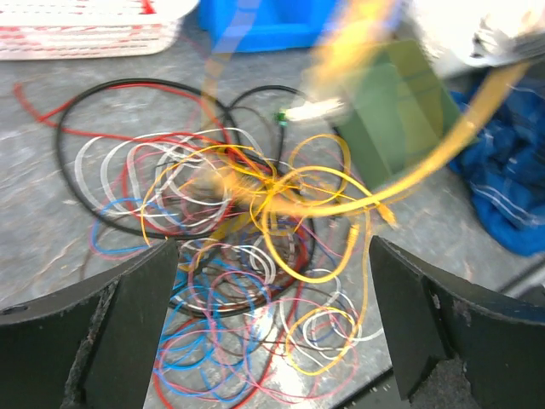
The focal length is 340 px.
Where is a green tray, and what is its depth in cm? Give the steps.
Location: (405, 111)
Opposite edges: (363, 69), (420, 158)
Apparent size = sqrt((420 - 363)^2 + (158 - 69)^2) = 106 px
Physical size ≈ 17.6 cm
Distance from the camera = focal length * physical size / apparent size = 340 * 17.6 / 106 = 56.5 cm
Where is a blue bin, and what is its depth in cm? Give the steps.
Location: (298, 23)
Opposite edges: (200, 26), (331, 26)
Apparent size = 331 - 200 = 131 px
Physical size ≈ 19.0 cm
Distance from the camera = focal length * physical size / apparent size = 340 * 19.0 / 131 = 49.3 cm
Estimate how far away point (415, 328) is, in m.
0.101
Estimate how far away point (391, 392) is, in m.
0.407
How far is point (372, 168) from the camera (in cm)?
46.4
